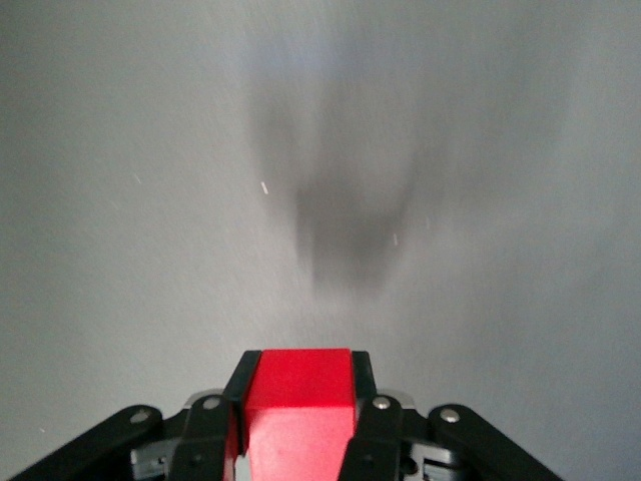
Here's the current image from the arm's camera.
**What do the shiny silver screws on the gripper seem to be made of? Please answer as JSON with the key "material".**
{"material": "metal"}

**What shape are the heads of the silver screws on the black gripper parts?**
The screw heads are round.

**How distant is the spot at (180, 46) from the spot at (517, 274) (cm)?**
19.6

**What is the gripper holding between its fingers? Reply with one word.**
Block

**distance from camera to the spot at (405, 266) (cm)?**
20.1

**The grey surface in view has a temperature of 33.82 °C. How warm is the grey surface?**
The grey surface is at 33.82 °C.

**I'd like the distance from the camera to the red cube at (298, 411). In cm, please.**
11.7

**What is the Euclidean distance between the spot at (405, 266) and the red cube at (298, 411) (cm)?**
10.5

